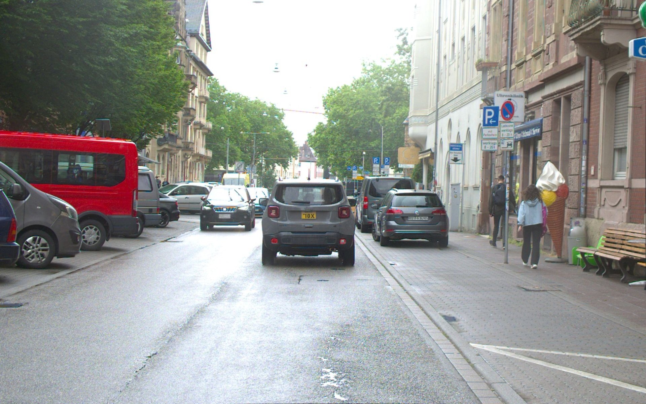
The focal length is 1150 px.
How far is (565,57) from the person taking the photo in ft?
87.5

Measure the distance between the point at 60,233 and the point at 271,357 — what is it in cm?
1084

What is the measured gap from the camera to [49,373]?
9.23 metres

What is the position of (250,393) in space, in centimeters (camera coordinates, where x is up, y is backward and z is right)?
(-142, -846, -52)

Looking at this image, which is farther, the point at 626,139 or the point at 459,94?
the point at 459,94

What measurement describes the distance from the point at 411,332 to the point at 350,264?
9.98 metres

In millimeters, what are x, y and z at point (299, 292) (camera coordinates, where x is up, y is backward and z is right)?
(-1322, -16211, -292)

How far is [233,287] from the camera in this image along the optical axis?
17.0 metres

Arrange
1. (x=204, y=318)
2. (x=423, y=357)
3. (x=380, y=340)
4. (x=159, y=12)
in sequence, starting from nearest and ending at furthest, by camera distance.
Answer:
1. (x=423, y=357)
2. (x=380, y=340)
3. (x=204, y=318)
4. (x=159, y=12)

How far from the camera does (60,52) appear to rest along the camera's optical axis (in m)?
30.7

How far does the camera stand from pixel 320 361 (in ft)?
32.8

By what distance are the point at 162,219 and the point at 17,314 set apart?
18.6 meters

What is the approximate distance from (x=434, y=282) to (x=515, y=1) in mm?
18078

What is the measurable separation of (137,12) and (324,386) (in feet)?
98.1

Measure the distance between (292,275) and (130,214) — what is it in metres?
7.28

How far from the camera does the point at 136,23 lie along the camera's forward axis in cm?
3664

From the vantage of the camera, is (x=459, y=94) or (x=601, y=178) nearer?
(x=601, y=178)

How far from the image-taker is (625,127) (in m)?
22.3

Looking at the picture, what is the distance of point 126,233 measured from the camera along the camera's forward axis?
2559 cm

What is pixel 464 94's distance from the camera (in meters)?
46.8

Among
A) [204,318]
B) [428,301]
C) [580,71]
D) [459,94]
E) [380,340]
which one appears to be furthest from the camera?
[459,94]

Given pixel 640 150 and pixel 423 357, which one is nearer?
pixel 423 357

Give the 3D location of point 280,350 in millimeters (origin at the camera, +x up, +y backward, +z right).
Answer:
(-1409, -10684, -378)
